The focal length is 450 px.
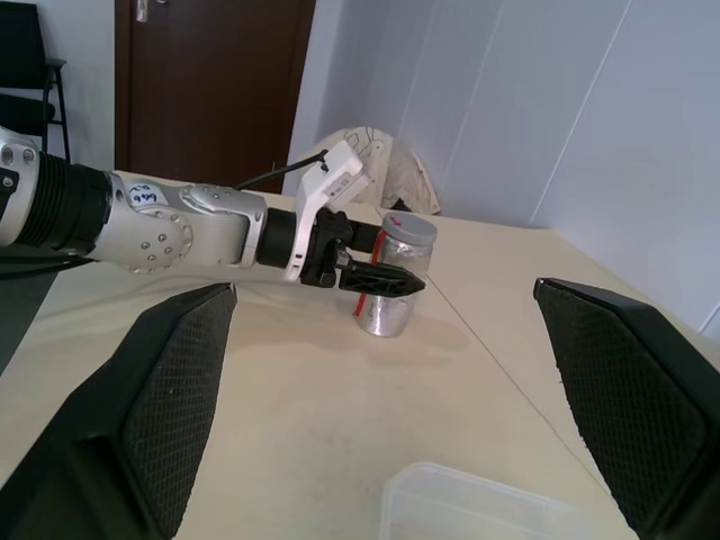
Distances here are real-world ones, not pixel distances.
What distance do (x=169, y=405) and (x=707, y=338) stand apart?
74.9 cm

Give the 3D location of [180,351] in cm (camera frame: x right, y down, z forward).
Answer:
(-2.8, 1.4, 7.3)

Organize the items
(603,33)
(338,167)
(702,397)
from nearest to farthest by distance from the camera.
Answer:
1. (702,397)
2. (338,167)
3. (603,33)

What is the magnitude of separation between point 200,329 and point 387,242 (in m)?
0.301

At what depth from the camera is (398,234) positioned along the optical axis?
37.1 cm

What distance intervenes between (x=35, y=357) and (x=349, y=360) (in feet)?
0.731

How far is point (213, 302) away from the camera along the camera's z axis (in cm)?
9.0

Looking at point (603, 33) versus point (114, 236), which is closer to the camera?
point (114, 236)

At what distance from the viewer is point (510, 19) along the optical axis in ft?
3.341

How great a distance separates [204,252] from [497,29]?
1023 mm

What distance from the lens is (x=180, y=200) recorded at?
0.308 m

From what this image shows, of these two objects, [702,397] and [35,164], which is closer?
[702,397]

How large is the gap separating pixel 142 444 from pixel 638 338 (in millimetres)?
76

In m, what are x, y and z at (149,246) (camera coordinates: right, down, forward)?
(-0.134, -0.012, 0.294)

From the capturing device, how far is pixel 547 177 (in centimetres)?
88.6

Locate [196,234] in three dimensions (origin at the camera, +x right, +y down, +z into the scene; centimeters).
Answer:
(-11.0, -2.2, 31.3)

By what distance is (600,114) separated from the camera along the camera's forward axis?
792 mm

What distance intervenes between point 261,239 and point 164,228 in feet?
0.229

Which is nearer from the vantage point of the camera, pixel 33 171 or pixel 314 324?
pixel 33 171

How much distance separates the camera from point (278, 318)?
39.7cm

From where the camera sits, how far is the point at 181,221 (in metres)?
0.301

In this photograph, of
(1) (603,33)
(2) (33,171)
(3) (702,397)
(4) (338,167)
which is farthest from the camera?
(1) (603,33)

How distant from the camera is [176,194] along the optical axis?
0.311 m
